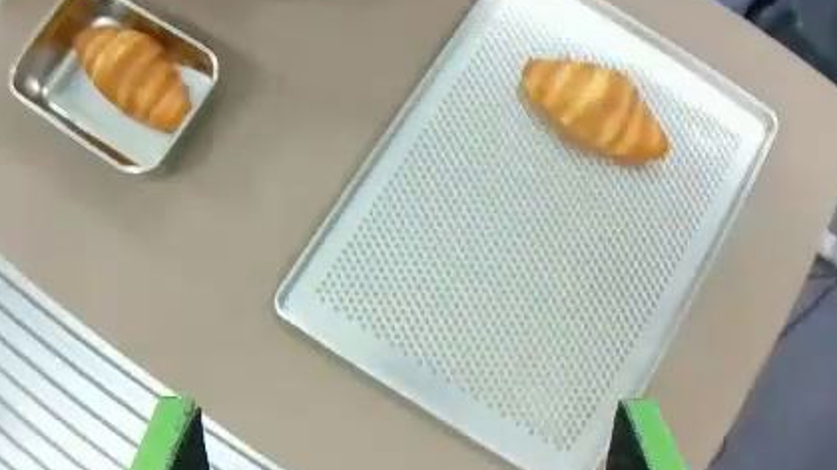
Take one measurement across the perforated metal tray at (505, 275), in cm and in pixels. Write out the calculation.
True span ≈ 30.8 cm
Edge pixels: (390, 127), (684, 312)
Span in the image = √((684 − 390)² + (312 − 127)²) = 347 px
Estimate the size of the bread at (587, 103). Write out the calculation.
True span ≈ 13.5 cm
Edge pixels: (522, 76), (664, 136)
Span in the image = √((664 − 522)² + (136 − 76)²) = 154 px
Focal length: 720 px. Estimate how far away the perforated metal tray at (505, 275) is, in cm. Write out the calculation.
Distance from the camera = focal length × true span ÷ span in the image = 720 × 30.8 ÷ 347 = 63.9 cm
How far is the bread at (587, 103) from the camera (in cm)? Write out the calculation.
Distance from the camera = focal length × true span ÷ span in the image = 720 × 13.5 ÷ 154 = 63.1 cm
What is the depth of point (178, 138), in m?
0.588
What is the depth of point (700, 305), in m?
0.608
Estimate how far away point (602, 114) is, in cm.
59.4
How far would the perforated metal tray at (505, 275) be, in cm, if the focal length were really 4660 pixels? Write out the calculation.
Distance from the camera = focal length × true span ÷ span in the image = 4660 × 30.8 ÷ 347 = 413.6 cm
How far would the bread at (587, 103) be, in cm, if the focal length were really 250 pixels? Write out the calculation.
Distance from the camera = focal length × true span ÷ span in the image = 250 × 13.5 ÷ 154 = 21.9 cm
